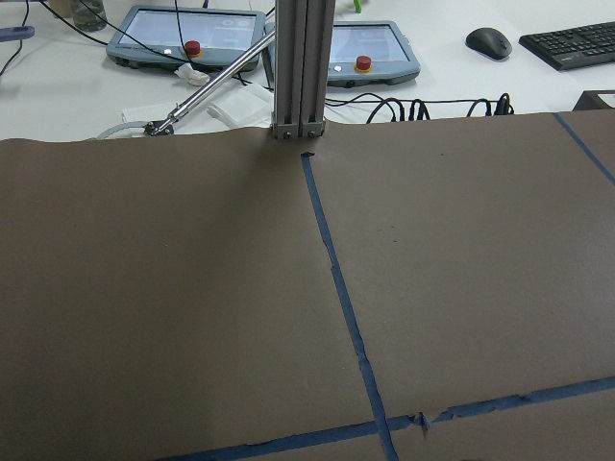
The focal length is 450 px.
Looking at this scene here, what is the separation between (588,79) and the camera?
3.138 ft

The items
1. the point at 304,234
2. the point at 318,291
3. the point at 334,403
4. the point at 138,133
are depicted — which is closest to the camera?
the point at 334,403

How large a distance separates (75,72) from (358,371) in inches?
31.21

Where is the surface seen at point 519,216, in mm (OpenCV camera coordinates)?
(250, -20, 528)

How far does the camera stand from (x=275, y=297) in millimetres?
434

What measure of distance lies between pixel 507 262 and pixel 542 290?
0.04m

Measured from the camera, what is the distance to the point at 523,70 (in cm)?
96.1

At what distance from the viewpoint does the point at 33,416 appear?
34.9 cm

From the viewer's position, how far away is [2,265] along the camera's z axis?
1.437 feet

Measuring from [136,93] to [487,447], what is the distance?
77.2 cm

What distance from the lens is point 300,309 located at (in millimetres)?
427

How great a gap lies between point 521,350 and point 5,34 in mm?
893

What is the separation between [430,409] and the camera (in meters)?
0.37

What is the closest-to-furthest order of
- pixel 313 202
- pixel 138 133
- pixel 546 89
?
pixel 313 202 < pixel 138 133 < pixel 546 89

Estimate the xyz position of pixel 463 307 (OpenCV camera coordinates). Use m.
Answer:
(0.153, 0.074, 0.440)

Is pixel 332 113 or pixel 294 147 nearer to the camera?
pixel 294 147

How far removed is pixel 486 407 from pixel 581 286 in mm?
186

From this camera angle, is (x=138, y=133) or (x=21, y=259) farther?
(x=138, y=133)

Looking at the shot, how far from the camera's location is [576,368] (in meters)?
0.41

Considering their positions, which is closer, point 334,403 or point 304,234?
point 334,403

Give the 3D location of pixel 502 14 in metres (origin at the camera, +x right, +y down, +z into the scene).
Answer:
(0.499, -0.562, 1.146)

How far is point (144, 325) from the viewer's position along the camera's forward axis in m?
0.41
